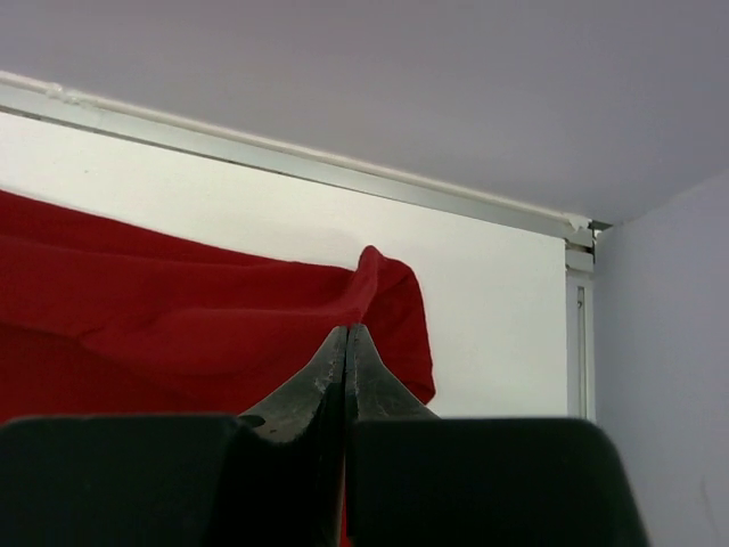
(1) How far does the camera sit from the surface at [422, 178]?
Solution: 0.441 m
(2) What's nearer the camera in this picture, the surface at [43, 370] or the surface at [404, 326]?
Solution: the surface at [43, 370]
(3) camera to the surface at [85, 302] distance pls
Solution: 0.321 m
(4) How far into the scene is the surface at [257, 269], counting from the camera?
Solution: 0.363 m
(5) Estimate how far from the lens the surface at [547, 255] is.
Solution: 0.457 m
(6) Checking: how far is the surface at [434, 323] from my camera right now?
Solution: 0.406 m
